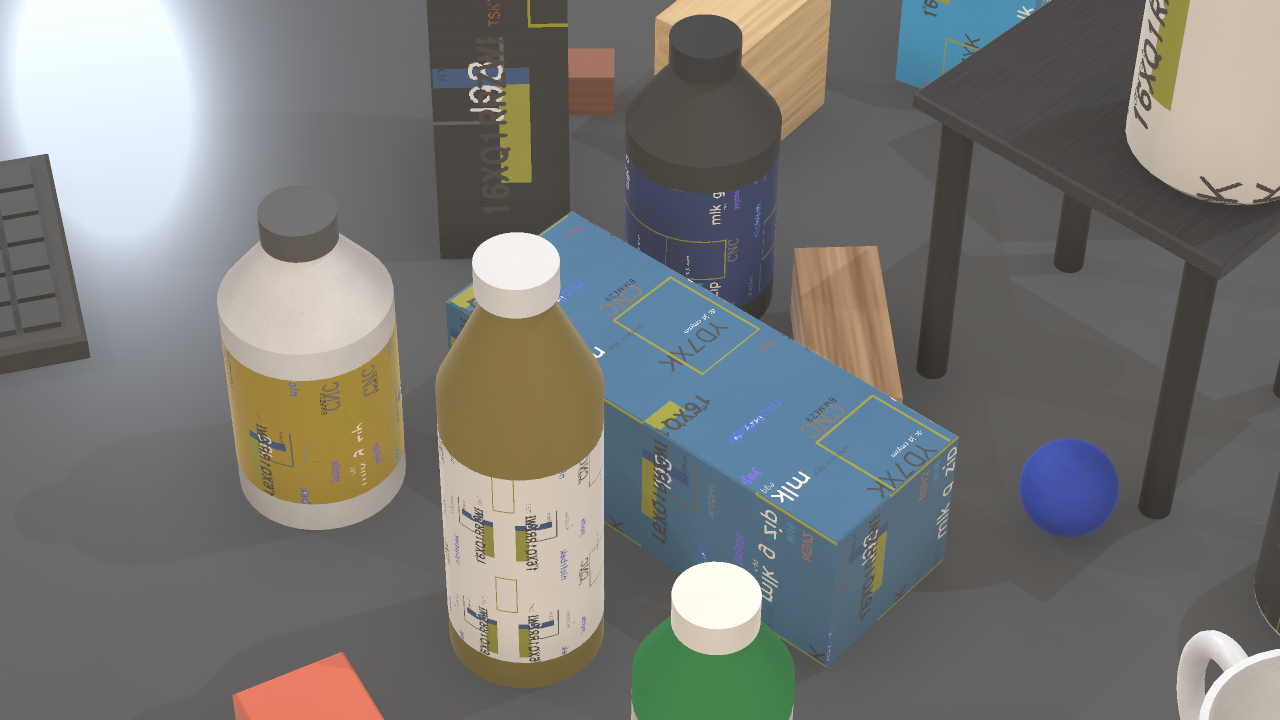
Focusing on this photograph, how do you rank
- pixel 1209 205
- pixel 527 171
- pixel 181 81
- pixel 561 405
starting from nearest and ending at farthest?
pixel 561 405 < pixel 1209 205 < pixel 527 171 < pixel 181 81

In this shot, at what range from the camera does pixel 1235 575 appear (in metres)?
1.10

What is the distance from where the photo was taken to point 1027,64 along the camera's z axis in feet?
3.60

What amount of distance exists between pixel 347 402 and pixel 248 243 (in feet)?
0.64

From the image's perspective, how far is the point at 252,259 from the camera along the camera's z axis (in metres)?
1.05

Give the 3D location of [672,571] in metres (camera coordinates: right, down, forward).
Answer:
(0.013, 0.084, 1.096)

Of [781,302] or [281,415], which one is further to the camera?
[781,302]

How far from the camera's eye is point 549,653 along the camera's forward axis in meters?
1.04

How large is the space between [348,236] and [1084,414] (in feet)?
1.11

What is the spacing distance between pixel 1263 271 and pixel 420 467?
389 millimetres

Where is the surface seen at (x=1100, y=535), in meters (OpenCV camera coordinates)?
(0.186, 0.071, 1.112)

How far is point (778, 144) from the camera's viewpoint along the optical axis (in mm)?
1149

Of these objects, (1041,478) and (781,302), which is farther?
(781,302)

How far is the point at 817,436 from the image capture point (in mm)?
1051

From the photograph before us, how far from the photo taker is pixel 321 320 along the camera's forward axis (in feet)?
3.42

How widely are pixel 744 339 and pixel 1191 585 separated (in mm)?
202

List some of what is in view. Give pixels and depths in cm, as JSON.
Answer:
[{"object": "bottle", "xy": [522, 474], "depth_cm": 97.2}, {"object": "ball", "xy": [1069, 487], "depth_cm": 108.4}]

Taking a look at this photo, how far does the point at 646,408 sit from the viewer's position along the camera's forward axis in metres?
1.06
